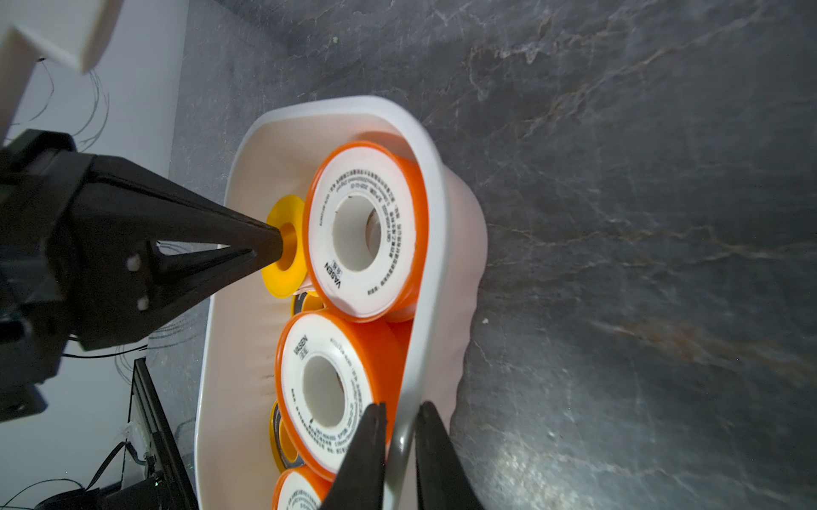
Q: Which of the image's two halves, left or right, should you print if you want the round all-yellow spool at column 282, row 275 out of the print?
A: Right
Q: If the robot grabbed at the view's centre and missed the round all-yellow spool at column 282, row 275, which way should the next attempt move, left or right?
A: Left
